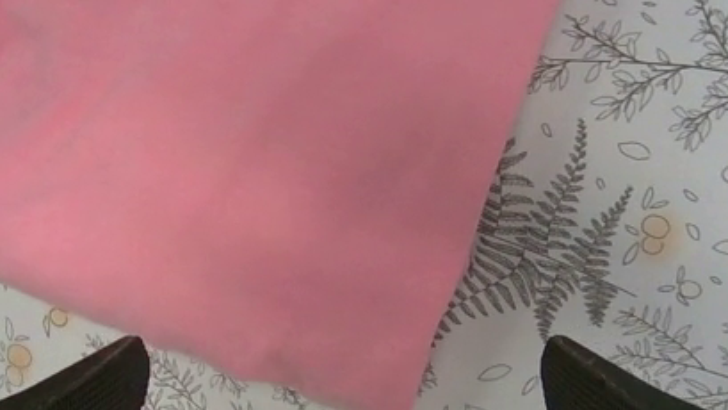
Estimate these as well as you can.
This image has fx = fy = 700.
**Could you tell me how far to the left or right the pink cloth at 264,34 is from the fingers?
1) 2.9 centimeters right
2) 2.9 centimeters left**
2

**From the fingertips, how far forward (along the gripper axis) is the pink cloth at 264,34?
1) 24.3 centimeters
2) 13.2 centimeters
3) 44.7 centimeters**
2

